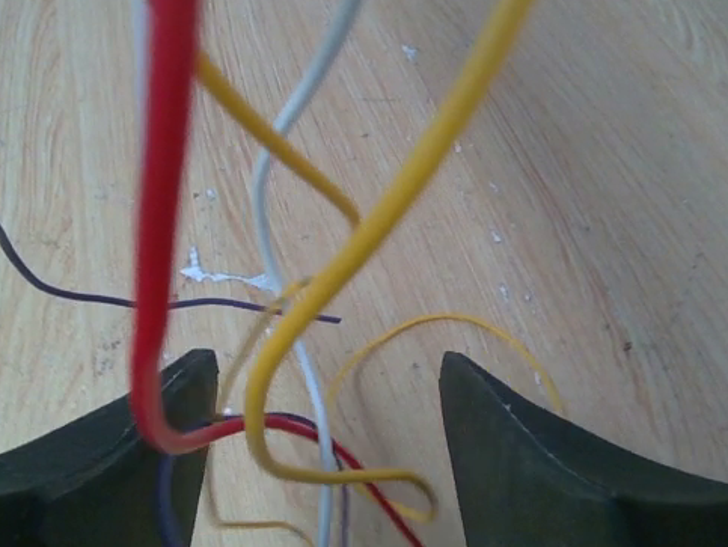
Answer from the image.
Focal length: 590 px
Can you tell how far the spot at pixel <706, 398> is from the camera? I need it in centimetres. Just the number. 21.9
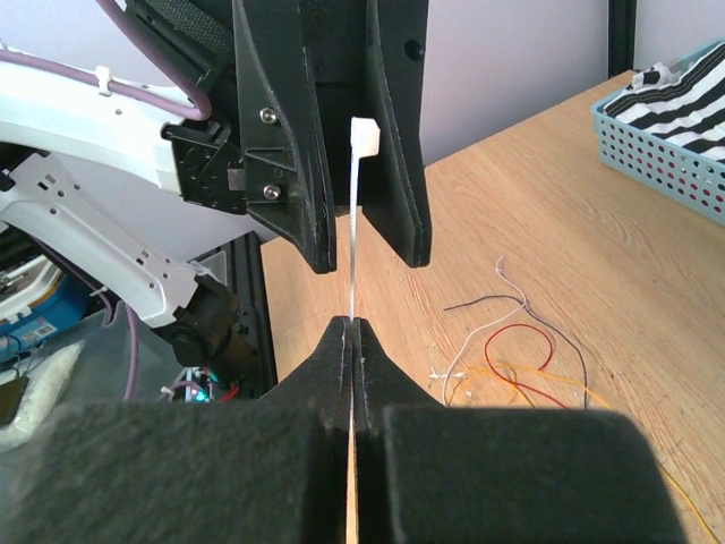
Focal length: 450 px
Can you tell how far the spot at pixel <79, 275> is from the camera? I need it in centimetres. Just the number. 74.0
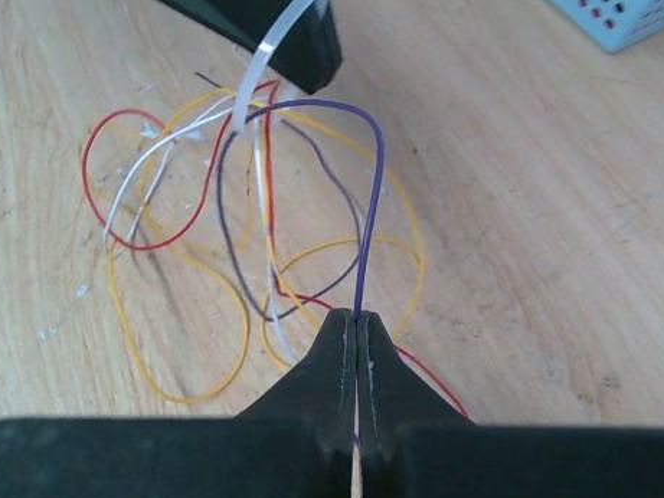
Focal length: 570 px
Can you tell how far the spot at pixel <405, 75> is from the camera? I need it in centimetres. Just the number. 42.0
